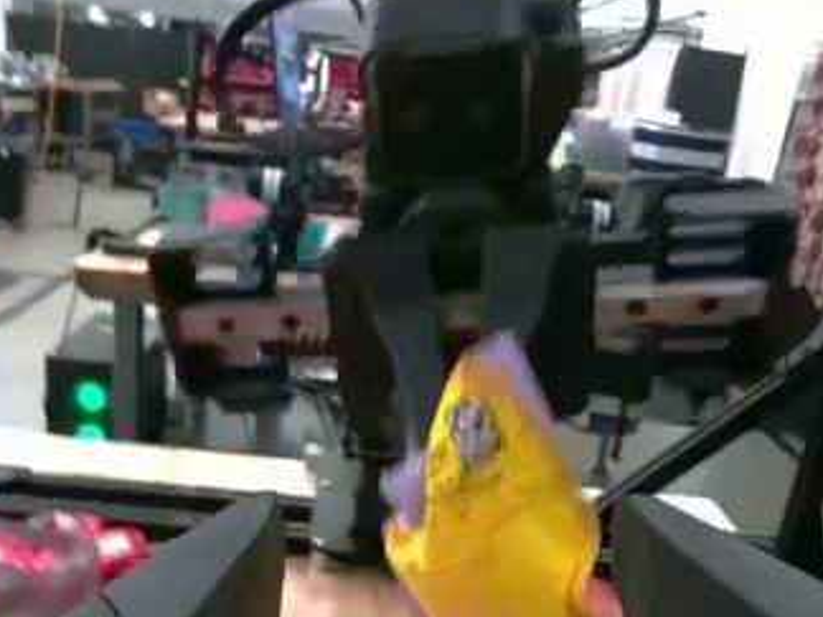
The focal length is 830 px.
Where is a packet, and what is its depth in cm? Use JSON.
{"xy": [504, 526], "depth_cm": 15.6}
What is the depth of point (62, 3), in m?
4.870
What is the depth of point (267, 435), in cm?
274.2
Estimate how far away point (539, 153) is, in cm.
24.2
